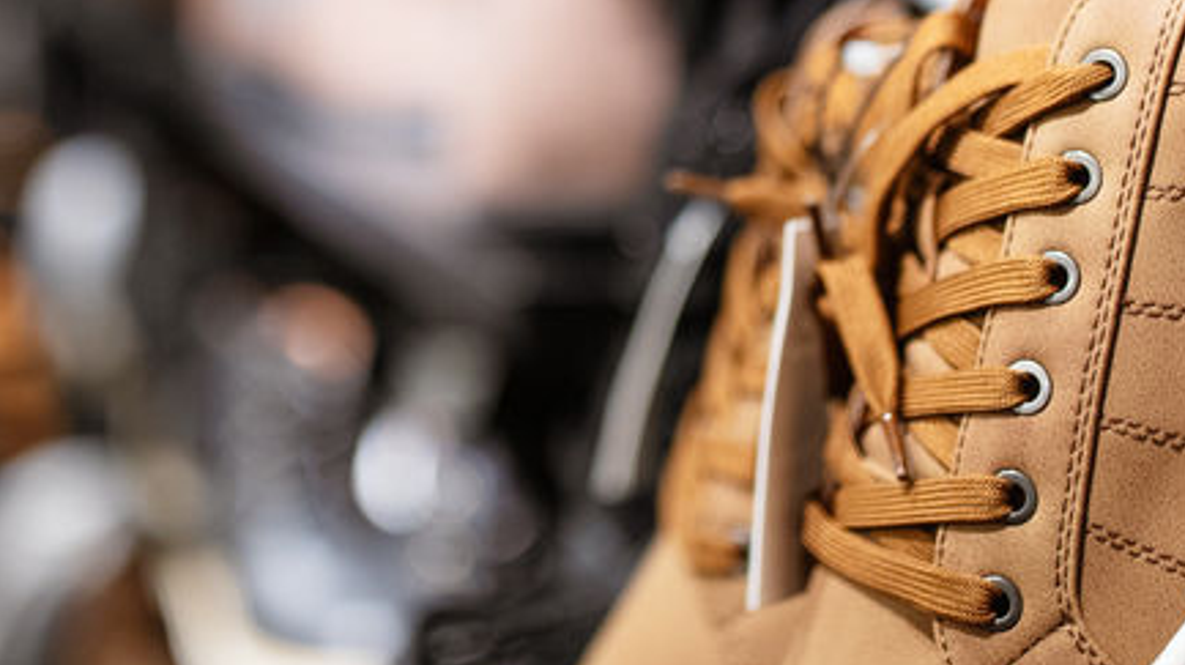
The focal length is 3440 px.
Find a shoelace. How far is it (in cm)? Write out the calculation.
Pixel: (915, 296)
Edge pixels: (893, 597), (970, 28)
Size in the image = √((970 − 893)² + (597 − 28)²) = 574 px
Actual size ≈ 10.3 cm
Distance from the camera = focal length × actual size ÷ size in the image = 3440 × 10.3 ÷ 574 = 61.7 cm
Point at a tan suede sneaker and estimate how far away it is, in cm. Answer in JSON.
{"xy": [688, 581], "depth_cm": 68.0}
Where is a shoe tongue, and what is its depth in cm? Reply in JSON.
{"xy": [1005, 25], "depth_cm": 61.8}
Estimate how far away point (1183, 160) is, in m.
0.59
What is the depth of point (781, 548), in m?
0.64
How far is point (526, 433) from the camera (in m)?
1.17
